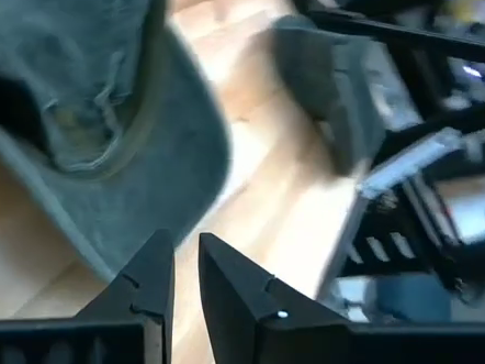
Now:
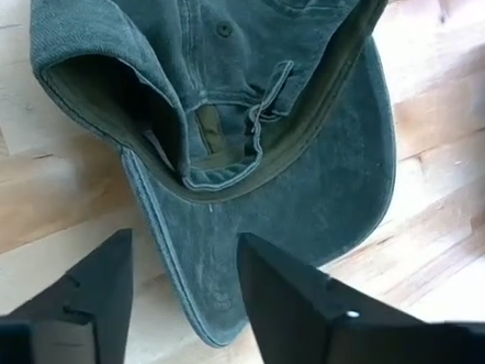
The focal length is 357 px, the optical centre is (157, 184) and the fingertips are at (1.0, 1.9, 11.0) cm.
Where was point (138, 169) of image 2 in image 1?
[16, 151]
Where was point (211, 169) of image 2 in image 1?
[81, 157]
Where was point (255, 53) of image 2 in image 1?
[86, 57]
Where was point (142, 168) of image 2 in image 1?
[18, 150]
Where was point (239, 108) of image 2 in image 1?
[89, 104]
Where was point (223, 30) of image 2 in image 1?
[51, 42]
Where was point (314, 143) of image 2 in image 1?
[159, 116]
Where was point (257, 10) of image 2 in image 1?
[75, 21]
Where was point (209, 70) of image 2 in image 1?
[51, 76]
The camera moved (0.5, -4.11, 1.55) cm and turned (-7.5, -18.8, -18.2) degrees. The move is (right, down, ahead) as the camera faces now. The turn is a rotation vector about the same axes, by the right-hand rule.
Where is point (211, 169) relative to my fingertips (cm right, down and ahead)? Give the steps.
In image 1: (81, 157)
Lens distortion: small
Without the rotation = (81, 157) rotated by (7.5, 18.8, 18.2) degrees = (217, 106)
Disparity in y = 106 - 169 = -63 px
Pixels from centre = 106 - 184 = -78 px
Depth = (focal length * move down - pixels from centre * move ahead) / disparity = (357 * (-4.11) - (-78) * 1.55) / (-63) = (-1467.27 - (-120.9)) / (-63) = -1346.37 / (-63) = 21.4 cm
Right of the camera = (x - centre x) * depth / focal length = (211 - 157) * 21.4 / 357 = 3.2 cm
Down from the camera = (y - centre y) * depth / focal length = (169 - 184) * 21.4 / 357 = -0.9 cm
From the fingertips = (right, down, depth) - fingertips = (3.2, -0.9, 21.4) - (1.0, 1.9, 11.0) = (2.2, -2.8, 10.4) cm
Would the fingertips close on that exact spot? no
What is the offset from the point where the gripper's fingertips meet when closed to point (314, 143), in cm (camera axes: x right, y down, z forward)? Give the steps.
In image 1: (159, 116)
Lens distortion: small
Without the rotation = (159, 116) rotated by (7.5, 18.8, 18.2) degrees = (313, 84)
Disparity in y = 84 - 143 = -59 px
Pixels from centre = 84 - 184 = -100 px
Depth = (focal length * move down - pixels from centre * move ahead) / disparity = (357 * (-4.11) - (-100) * 1.55) / (-59) = (-1467.27 - (-155)) / (-59) = -1312.27 / (-59) = 22.2 cm
Right of the camera = (x - centre x) * depth / focal length = (314 - 157) * 22.2 / 357 = 9.8 cm
Down from the camera = (y - centre y) * depth / focal length = (143 - 184) * 22.2 / 357 = -2.5 cm
From the fingertips = (right, down, depth) - fingertips = (9.8, -2.5, 22.2) - (1.0, 1.9, 11.0) = (8.8, -4.4, 11.2) cm
Would the fingertips close on that exact spot? no
